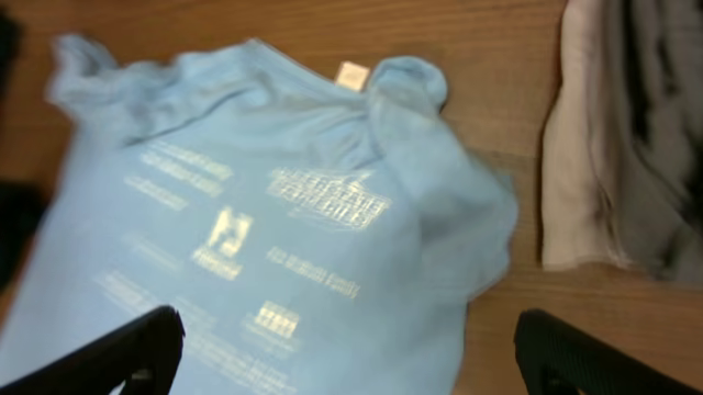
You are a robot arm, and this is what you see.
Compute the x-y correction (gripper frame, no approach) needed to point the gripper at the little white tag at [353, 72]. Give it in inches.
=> right by 0.1 in, up by 1.4 in
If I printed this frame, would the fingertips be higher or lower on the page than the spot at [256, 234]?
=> lower
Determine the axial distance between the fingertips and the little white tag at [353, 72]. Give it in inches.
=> 11.3 in
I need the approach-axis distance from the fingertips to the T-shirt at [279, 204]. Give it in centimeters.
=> 25.0 cm
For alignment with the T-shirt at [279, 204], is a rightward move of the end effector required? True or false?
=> false
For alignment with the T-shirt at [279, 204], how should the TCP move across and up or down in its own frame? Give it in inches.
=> left by 2.8 in, down by 3.4 in
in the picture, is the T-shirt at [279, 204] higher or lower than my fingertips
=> higher
